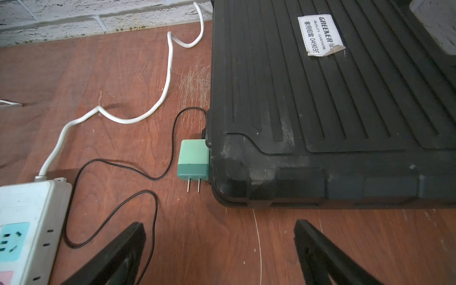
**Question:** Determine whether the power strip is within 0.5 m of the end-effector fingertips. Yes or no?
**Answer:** Yes.

